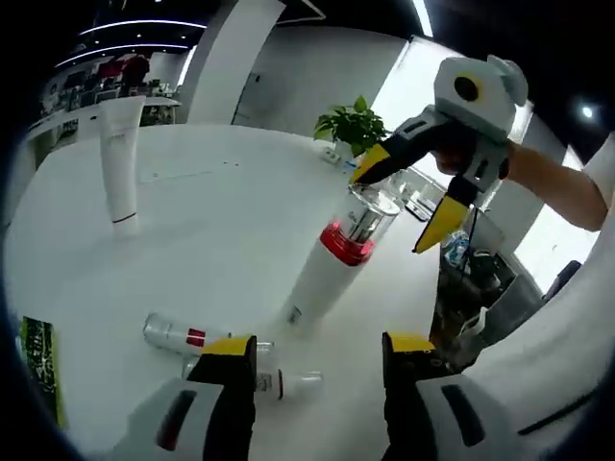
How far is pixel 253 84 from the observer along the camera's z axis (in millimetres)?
2513

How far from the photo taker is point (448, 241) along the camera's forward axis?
1321 mm

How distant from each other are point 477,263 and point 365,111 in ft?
4.427

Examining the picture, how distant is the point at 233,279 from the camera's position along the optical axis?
23.0cm

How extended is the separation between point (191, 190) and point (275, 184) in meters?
0.212

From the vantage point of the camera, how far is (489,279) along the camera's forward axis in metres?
1.124

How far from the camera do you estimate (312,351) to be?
19.8 centimetres

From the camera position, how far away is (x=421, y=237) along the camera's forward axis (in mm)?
129

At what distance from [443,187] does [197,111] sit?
9.817 ft

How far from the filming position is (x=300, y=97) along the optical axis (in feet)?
7.499

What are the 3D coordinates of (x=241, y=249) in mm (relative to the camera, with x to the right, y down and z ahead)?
(-106, 8, 275)

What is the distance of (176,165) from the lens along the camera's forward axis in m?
0.378

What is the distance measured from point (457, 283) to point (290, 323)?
147.5cm

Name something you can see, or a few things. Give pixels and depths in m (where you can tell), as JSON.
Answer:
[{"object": "white counter", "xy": [220, 201], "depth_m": 0.341}, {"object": "tall white bottle", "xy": [332, 265], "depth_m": 0.154}, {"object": "white tube", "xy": [120, 159]}]

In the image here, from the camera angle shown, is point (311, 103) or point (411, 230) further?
point (311, 103)

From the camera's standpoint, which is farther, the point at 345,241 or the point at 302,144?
the point at 302,144

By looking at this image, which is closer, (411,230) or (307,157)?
(411,230)

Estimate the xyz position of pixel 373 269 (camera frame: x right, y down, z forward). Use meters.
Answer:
(0.105, 0.048, 0.365)
